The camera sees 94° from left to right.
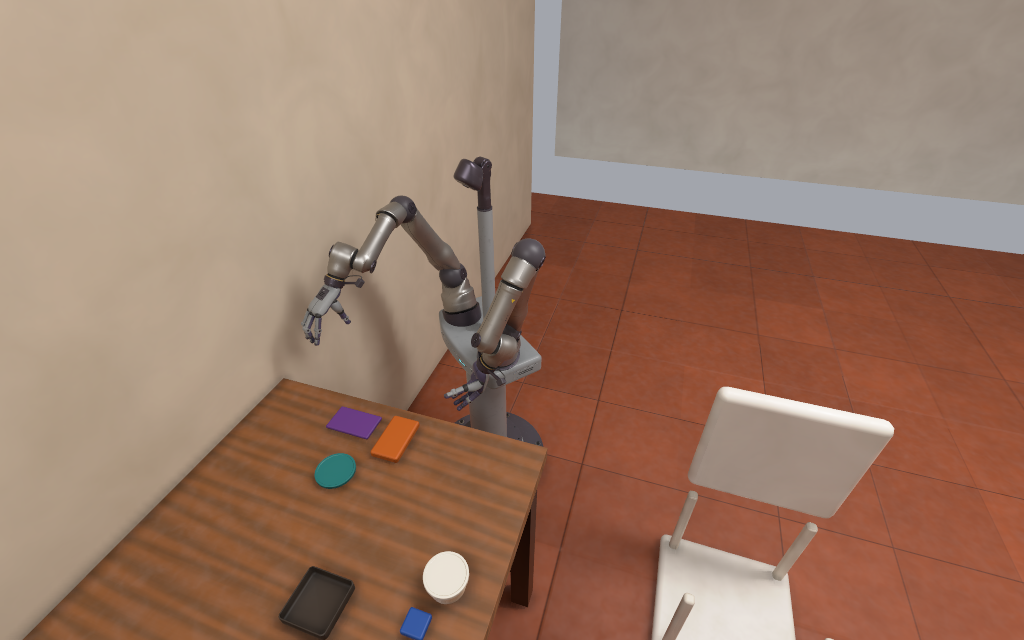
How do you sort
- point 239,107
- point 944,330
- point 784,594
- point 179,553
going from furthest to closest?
1. point 944,330
2. point 784,594
3. point 239,107
4. point 179,553

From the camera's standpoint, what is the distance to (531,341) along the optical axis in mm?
3142

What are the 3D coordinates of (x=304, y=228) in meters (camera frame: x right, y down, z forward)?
(-0.704, -0.310, 1.629)

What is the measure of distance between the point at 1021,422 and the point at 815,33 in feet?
12.21

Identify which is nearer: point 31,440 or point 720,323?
point 31,440

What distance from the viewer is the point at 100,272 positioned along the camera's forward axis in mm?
1050

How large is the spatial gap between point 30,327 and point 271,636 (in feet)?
2.63

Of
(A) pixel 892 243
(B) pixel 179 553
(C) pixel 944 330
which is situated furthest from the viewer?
(A) pixel 892 243

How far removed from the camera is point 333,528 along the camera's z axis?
1.24 metres

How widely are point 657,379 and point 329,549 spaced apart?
2136 millimetres

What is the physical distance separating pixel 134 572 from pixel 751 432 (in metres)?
1.72

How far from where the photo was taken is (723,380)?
2848mm

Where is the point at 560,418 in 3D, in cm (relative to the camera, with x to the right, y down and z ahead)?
(26.5, 53.9, 262.7)

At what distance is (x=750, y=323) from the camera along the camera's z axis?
10.746 feet

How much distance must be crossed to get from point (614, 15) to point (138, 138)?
16.473 feet

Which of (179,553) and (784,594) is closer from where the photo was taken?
(179,553)

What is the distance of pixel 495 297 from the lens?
136.5cm

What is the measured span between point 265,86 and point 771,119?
5.14m

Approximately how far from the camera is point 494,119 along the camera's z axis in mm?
3103

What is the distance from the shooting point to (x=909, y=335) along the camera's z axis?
10.379ft

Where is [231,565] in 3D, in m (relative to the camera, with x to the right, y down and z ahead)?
(-0.680, 0.595, 1.163)

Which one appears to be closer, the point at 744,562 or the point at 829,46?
the point at 744,562

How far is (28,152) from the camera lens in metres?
0.89
